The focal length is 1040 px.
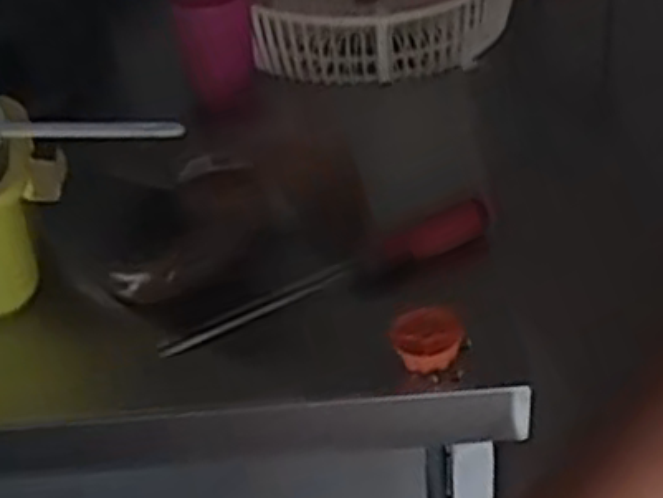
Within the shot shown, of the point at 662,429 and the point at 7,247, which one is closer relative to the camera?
the point at 662,429

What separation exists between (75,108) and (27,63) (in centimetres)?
10.5

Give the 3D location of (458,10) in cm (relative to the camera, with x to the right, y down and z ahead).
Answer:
(10.9, -20.2, 88.6)

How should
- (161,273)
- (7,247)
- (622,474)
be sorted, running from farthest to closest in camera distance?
(161,273) → (7,247) → (622,474)

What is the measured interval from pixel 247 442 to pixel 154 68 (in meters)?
0.438

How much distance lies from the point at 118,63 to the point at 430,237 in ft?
1.340

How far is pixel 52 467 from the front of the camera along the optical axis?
0.661 metres

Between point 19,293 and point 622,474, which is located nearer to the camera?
point 622,474

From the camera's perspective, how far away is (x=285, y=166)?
2.626ft

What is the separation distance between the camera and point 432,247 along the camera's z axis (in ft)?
2.325

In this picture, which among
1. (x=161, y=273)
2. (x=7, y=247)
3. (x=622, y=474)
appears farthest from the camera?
(x=161, y=273)

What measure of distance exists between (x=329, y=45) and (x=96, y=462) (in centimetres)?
41.6

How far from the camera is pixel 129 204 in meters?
0.730

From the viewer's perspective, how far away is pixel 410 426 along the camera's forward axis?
63.0 cm

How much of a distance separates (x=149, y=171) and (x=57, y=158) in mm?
62

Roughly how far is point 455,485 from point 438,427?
0.074 m

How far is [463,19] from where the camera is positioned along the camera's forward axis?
89.5 cm

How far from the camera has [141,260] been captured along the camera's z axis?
74.1 centimetres

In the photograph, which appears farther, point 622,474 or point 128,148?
point 128,148

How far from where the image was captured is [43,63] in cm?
91.6

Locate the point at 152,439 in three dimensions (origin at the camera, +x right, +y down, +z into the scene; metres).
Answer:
(-0.114, 0.123, 0.677)

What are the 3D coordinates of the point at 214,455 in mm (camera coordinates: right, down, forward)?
(-78, 139, 705)

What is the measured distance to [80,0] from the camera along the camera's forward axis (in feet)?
2.850
